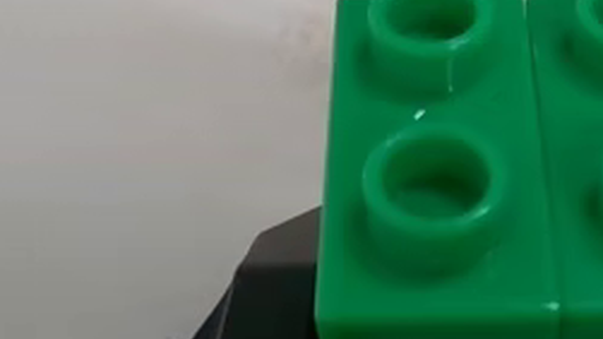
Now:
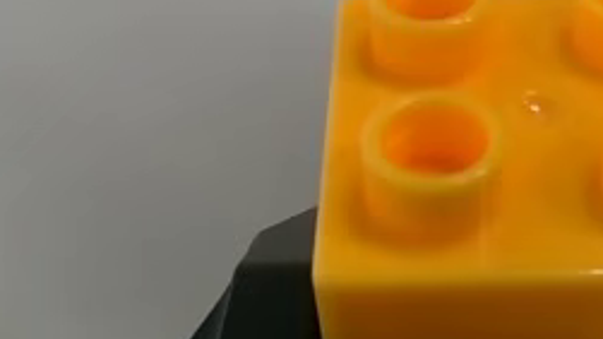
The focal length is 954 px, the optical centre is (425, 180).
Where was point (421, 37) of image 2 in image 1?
moved
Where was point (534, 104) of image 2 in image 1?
moved
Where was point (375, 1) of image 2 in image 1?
moved
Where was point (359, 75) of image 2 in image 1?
moved
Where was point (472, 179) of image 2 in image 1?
moved
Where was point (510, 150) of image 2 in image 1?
moved
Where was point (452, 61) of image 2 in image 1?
moved
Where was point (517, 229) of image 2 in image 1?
moved
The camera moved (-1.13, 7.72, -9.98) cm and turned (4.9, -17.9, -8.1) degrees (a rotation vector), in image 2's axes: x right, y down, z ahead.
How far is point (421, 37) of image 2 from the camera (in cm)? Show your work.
In image 1: it moved, so can't triangulate
Depth ≈ 7.5 cm
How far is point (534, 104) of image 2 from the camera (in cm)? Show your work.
In image 1: it moved, so can't triangulate
Depth ≈ 7.5 cm
